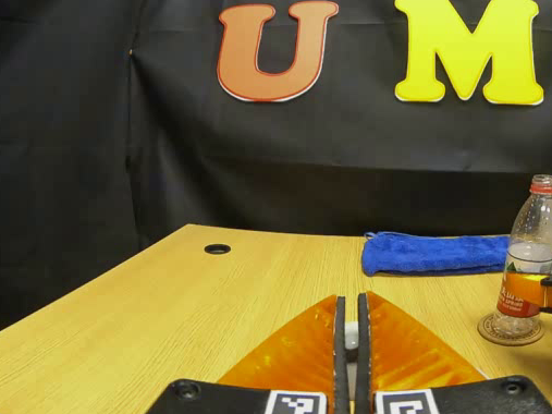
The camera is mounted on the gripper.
[INFO] range to the spot at (298, 287) (inches): 21
[INFO] closer one (the spot at (476, 328), the spot at (83, 259)): spot at (476, 328)
[INFO] the spot at (88, 159) range from camera (inches): 30
[INFO] deeper of the spot at (162, 233) and the spot at (493, 22): spot at (162, 233)
[INFO] the spot at (433, 119) depth estimate (inches): 24
